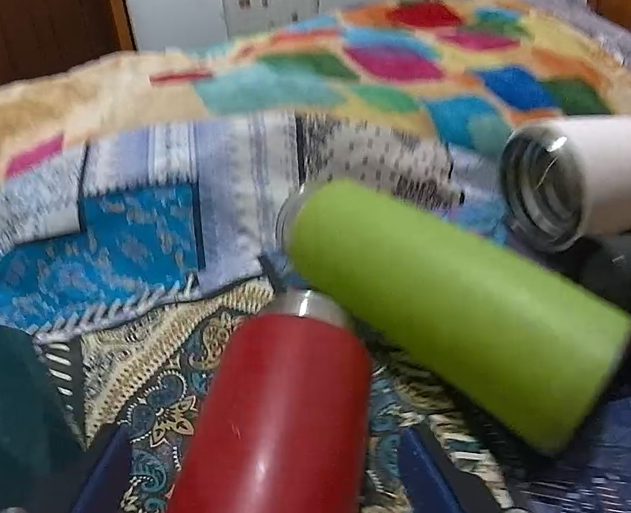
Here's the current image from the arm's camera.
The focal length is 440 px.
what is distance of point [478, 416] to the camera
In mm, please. Maybe 174 mm.
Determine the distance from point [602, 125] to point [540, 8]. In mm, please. Around 1143 mm, point to point.
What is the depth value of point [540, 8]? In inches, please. Point [540, 8] sits about 40.6 in away.
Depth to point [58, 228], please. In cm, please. Point [58, 228] sits about 37.6 cm away.
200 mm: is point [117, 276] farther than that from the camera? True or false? True
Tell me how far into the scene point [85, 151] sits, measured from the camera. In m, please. Roughly 0.419 m.
